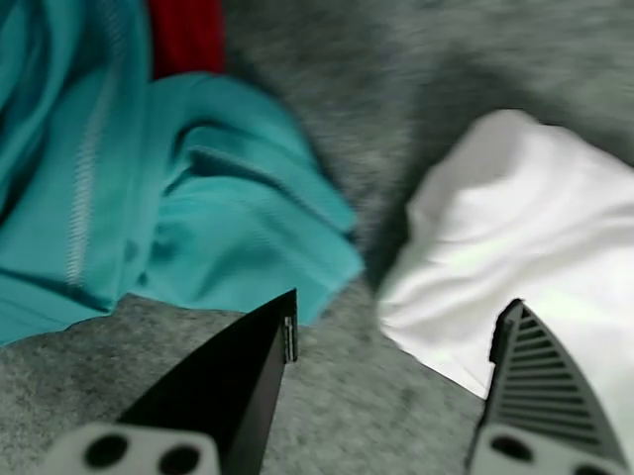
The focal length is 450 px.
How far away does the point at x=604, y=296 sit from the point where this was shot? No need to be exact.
about 16 centimetres
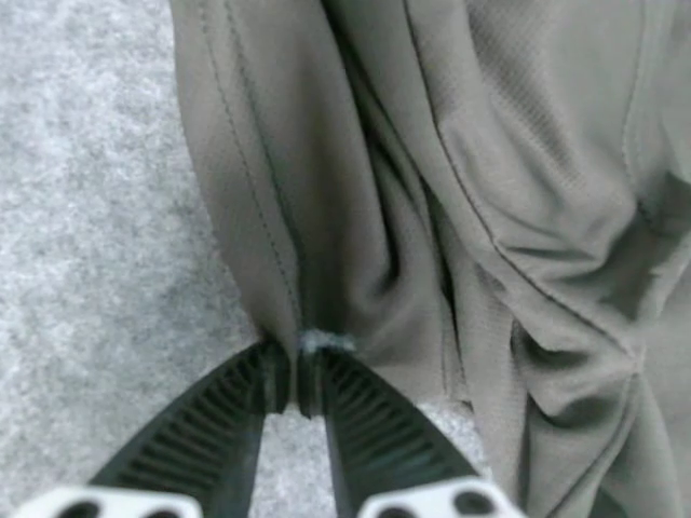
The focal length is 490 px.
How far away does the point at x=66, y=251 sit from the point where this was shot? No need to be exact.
about 12 centimetres
